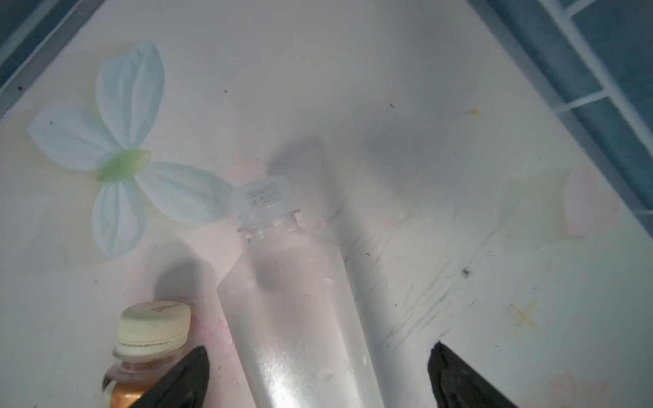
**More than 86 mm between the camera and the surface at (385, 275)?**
Yep.

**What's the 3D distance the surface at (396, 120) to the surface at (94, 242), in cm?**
19.9 cm.

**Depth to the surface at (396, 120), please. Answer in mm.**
153 mm.

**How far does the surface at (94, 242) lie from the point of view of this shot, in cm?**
13.4 cm.

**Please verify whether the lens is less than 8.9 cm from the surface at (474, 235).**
Nope.

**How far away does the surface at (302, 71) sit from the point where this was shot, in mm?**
144 mm.

